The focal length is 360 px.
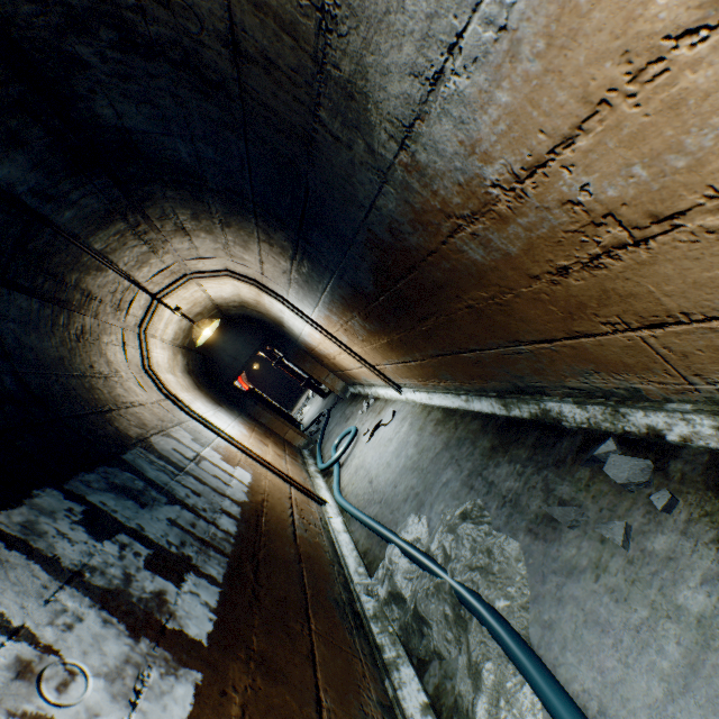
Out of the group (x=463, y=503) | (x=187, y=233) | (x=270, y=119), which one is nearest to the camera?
(x=270, y=119)

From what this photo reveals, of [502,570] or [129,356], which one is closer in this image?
[502,570]

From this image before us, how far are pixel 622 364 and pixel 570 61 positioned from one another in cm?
112

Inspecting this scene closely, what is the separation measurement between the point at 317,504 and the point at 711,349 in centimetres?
380

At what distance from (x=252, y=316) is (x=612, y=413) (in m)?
6.30

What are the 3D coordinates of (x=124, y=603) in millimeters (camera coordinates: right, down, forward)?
(-765, 794, 1168)

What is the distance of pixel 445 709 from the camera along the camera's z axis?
5.23 feet

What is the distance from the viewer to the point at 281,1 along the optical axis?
98 cm

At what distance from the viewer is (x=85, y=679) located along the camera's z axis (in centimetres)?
89

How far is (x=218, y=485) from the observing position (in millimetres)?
2650

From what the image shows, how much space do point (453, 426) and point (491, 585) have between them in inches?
59.9

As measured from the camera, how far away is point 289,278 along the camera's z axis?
3.38 metres

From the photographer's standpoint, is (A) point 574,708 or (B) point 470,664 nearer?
(A) point 574,708

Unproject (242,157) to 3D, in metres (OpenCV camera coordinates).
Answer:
(-0.61, -1.04, 1.86)

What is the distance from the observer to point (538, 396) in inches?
85.1

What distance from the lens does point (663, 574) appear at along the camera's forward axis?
1.25 m

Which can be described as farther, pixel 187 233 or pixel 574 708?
pixel 187 233

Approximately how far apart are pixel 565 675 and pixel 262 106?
2.43m

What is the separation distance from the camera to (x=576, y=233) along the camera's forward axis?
40.8 inches

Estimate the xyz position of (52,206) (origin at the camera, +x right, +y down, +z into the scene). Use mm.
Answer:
(-1758, -877, 2057)

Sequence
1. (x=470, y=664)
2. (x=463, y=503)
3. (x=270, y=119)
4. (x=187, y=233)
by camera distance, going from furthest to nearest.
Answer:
(x=187, y=233) > (x=463, y=503) > (x=470, y=664) > (x=270, y=119)

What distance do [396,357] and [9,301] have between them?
2.74 metres

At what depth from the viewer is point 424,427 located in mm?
3654
